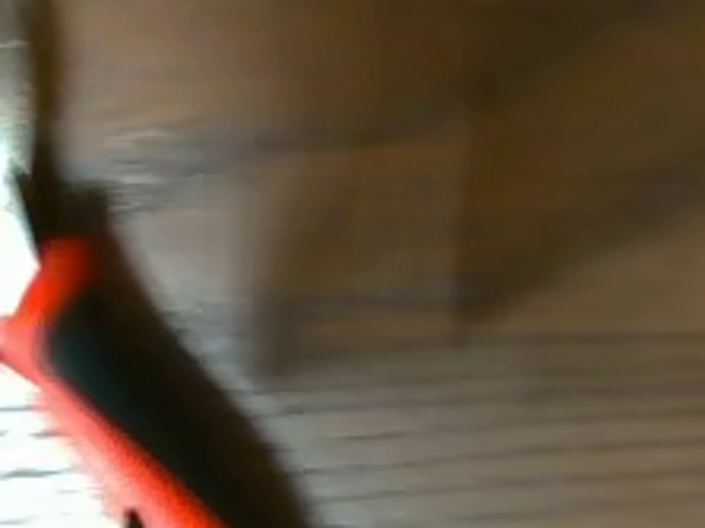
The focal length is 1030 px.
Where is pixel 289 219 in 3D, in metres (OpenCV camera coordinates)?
(-0.007, -0.005, 0.115)

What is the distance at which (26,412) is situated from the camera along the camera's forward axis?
12.2 cm

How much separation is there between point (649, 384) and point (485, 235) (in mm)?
27

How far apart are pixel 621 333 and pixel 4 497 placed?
0.254ft

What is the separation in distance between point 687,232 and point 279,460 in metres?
0.054

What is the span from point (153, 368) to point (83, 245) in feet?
0.055

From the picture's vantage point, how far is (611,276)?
117 mm

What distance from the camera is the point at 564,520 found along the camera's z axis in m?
0.126

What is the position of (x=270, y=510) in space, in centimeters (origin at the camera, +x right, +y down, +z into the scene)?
(-1.0, 3.0, 12.6)

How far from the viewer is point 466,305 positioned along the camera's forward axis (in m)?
0.118

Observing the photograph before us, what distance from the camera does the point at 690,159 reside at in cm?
11.3

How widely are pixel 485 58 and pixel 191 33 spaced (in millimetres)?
31

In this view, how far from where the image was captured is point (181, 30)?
10.9cm

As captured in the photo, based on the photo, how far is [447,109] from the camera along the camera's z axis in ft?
0.366

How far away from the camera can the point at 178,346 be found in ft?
0.392

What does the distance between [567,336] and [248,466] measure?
4.1 cm

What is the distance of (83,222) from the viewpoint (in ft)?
0.377

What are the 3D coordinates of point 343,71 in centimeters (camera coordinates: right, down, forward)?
(-0.1, -2.1, 11.0)
